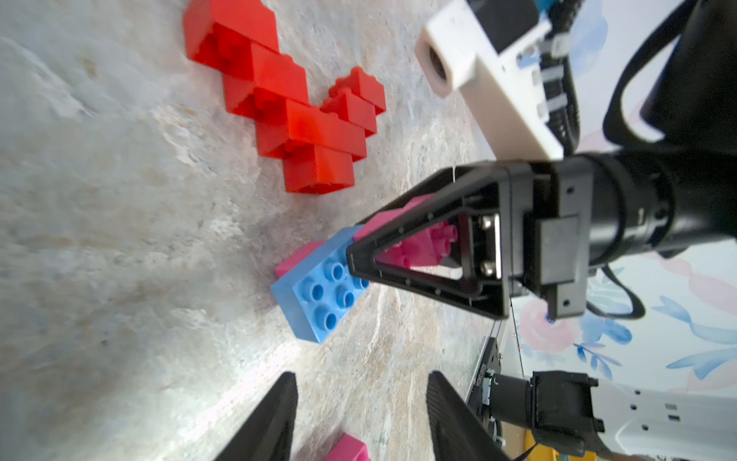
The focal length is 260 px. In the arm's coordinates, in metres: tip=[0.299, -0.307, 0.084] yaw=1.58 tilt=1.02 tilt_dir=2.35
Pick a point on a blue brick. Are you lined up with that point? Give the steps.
Blue brick: pixel (316, 292)
Spot straight below the gripper: (263, 349)
Gap right in the image ≈ 0.004 m
Gap up in the image ≈ 0.029 m
Image right, in the arm's axes = (cos(yaw), sin(yaw)) = (cos(1.58), sin(1.58)) = (-0.009, 1.000)
Image up, in the arm's axes = (-sin(yaw), cos(yaw)) = (-1.000, -0.009)
Move = gap right · image right + gap up · image up = 0.004 · (-0.009, 1.000) + 0.029 · (-1.000, -0.009) = (-0.029, 0.004) m
Target = tip + move = (0.299, -0.307) + (-0.029, 0.004) = (0.270, -0.303) m
Length of the move = √((-0.029)² + 0.004²) = 0.029 m
Lined up (within 0.02 m)? 0.029 ≥ 0.02, so no
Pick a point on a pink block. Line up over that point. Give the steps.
Pink block: pixel (354, 445)
Spot straight below the gripper: (263, 349)
Gap right in the image ≈ 0.068 m
Gap up in the image ≈ -0.070 m
Image right, in the arm's axes = (cos(yaw), sin(yaw)) = (cos(1.58), sin(1.58)) = (-0.009, 1.000)
Image up, in the arm's axes = (-sin(yaw), cos(yaw)) = (-1.000, -0.009)
Move = gap right · image right + gap up · image up = 0.068 · (-0.009, 1.000) + (-0.070) · (-1.000, -0.009) = (0.069, 0.069) m
Target = tip + move = (0.299, -0.307) + (0.069, 0.069) = (0.368, -0.238) m
Length of the move = √(0.069² + 0.069²) = 0.098 m
Already lined up (within 0.02 m)? 0.098 ≥ 0.02, so no
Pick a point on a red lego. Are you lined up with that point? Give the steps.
Red lego: pixel (359, 82)
Spot straight below the gripper: (263, 349)
Gap right in the image ≈ 0.040 m
Gap up in the image ≈ 0.160 m
Image right, in the arm's axes = (cos(yaw), sin(yaw)) = (cos(1.58), sin(1.58)) = (-0.009, 1.000)
Image up, in the arm's axes = (-sin(yaw), cos(yaw)) = (-1.000, -0.009)
Move = gap right · image right + gap up · image up = 0.040 · (-0.009, 1.000) + 0.160 · (-1.000, -0.009) = (-0.160, 0.039) m
Target = tip + move = (0.299, -0.307) + (-0.160, 0.039) = (0.139, -0.268) m
Length of the move = √((-0.160)² + 0.039²) = 0.165 m
Lined up (within 0.02 m)? 0.165 ≥ 0.02, so no
